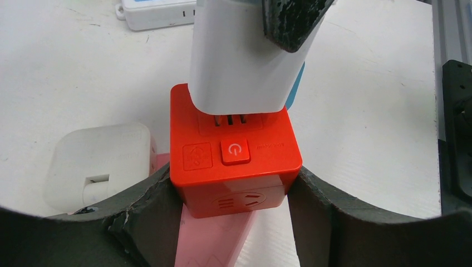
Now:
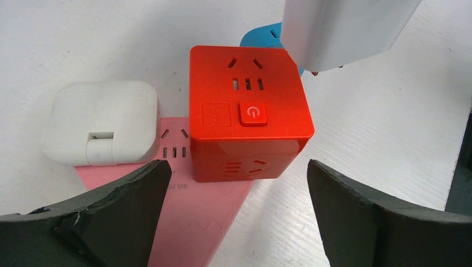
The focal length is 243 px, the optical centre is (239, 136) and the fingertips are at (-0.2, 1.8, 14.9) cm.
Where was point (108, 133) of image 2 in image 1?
[104, 176]
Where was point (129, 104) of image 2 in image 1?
[123, 146]
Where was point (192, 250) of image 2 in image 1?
out of view
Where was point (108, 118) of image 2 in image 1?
[104, 161]
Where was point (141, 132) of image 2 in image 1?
[134, 171]
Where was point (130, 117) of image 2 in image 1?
[124, 158]
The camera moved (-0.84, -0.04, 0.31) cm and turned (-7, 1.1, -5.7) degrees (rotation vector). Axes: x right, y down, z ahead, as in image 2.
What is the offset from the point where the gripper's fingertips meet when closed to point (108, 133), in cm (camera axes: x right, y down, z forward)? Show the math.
Match in image 1: (104, 176)
Lens distortion: small
Without the rotation = (104, 176) rotated by (7, -1.1, 5.7) degrees = (97, 132)
Parallax in x = 97 − 108 = -11 px
Pixels from centre = 97 − 239 = -142 px
Depth = (focal length × move right − pixels from centre × move ahead) / parallax = (243 × (-0.84) − (-142) × 0.31) / (-11) = (-204.12 − (-44.02)) / (-11) = -160.1 / (-11) = 14.6 cm
Right of the camera = (x − centre x) × depth / focal length = (108 − 239) × 14.6 / 243 = -7.9 cm
Down from the camera = (y − centre y) × depth / focal length = (133 − 136) × 14.6 / 243 = -0.2 cm
From the fingertips = (right, down, depth) − fingertips = (-7.9, -0.2, 14.6) − (-0.2, 1.8, 14.9) = (-7.7, -2.0, -0.3) cm
Between the fingers? no
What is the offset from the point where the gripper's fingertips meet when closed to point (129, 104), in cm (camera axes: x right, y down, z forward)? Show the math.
Match in image 1: (123, 146)
Lens distortion: small
Without the rotation = (123, 146) rotated by (7, -1.1, 5.7) degrees = (118, 104)
Parallax in x = 118 − 129 = -11 px
Pixels from centre = 118 − 239 = -121 px
Depth = (focal length × move right − pixels from centre × move ahead) / parallax = (243 × (-0.84) − (-121) × 0.31) / (-11) = (-204.12 − (-37.51)) / (-11) = -166.61 / (-11) = 15.1 cm
Right of the camera = (x − centre x) × depth / focal length = (129 − 239) × 15.1 / 243 = -6.8 cm
Down from the camera = (y − centre y) × depth / focal length = (104 − 136) × 15.1 / 243 = -2.0 cm
From the fingertips = (right, down, depth) − fingertips = (-6.8, -2.0, 15.1) − (-0.2, 1.8, 14.9) = (-6.6, -3.8, 0.2) cm
Between the fingers? no
